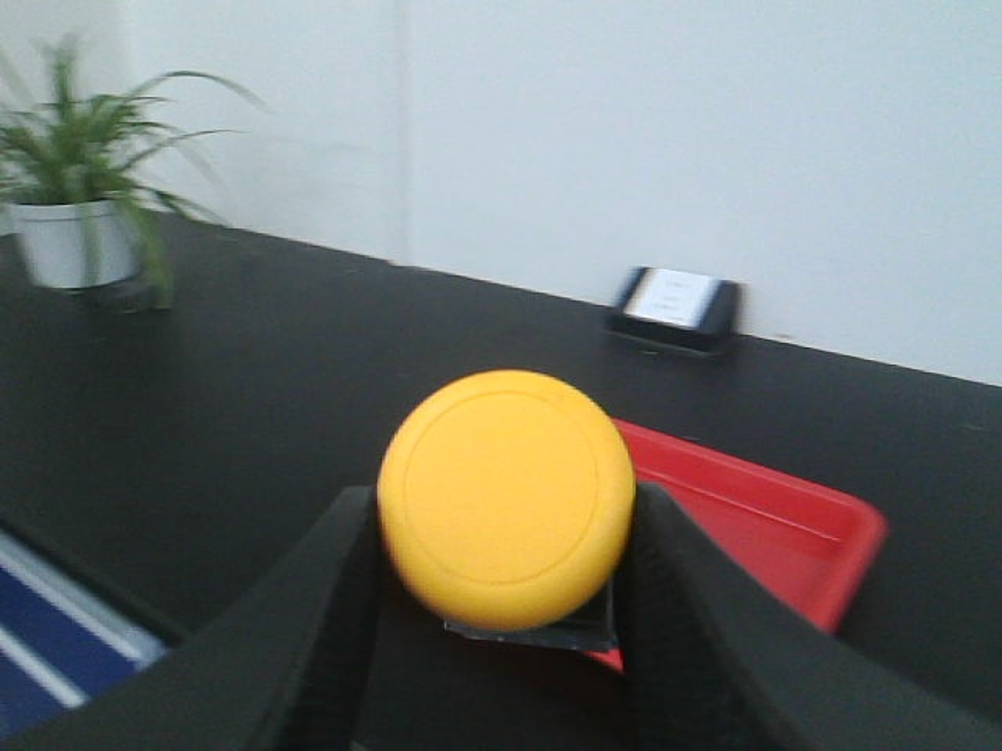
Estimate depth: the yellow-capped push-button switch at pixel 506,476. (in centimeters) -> 11.3 cm
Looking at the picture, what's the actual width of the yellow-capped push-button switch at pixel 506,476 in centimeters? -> 3.6 cm
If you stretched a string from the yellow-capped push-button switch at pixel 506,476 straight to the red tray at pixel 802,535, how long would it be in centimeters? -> 55.9 cm
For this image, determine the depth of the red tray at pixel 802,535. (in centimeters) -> 60.5 cm
